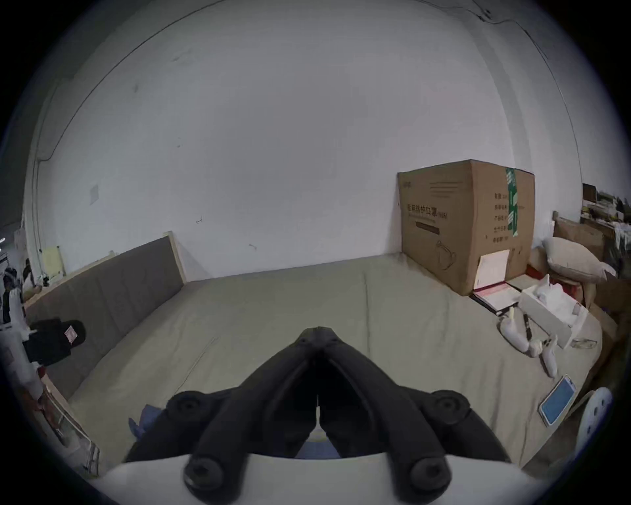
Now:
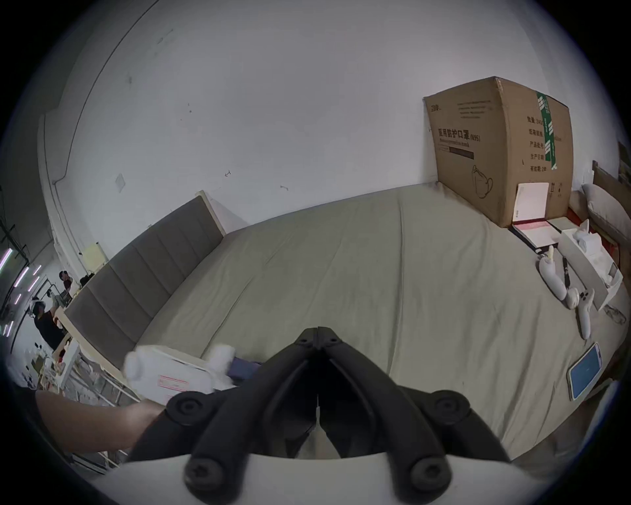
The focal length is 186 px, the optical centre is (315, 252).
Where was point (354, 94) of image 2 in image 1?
[334, 164]
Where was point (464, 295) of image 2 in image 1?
[429, 364]
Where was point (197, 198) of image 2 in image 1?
[164, 238]
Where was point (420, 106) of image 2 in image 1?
[393, 180]
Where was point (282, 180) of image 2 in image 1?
[252, 238]
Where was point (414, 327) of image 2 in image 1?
hidden
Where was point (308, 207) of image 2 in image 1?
[274, 269]
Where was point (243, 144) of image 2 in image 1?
[221, 194]
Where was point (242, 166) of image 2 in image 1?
[215, 216]
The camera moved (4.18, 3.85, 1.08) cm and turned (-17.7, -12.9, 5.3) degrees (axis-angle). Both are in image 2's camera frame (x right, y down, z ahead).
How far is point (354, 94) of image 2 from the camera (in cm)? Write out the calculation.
In image 1: (334, 164)
Lens distortion: too large to triangulate
Depth by eye ≈ 72.9 cm
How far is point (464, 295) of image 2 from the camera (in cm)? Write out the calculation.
In image 1: (429, 364)
Lens distortion: too large to triangulate
Depth by eye ≈ 31.9 cm
